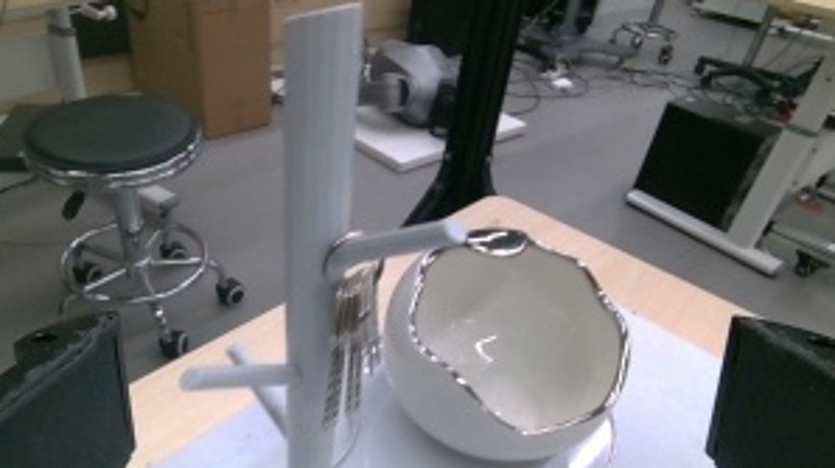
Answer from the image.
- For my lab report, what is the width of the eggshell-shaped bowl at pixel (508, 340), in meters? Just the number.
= 0.130
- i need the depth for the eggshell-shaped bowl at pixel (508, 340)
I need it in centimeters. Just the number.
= 38.7
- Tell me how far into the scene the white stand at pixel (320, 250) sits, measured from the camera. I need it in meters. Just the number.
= 0.187
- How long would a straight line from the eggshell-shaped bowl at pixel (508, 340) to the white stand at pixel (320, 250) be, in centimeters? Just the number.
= 23.0
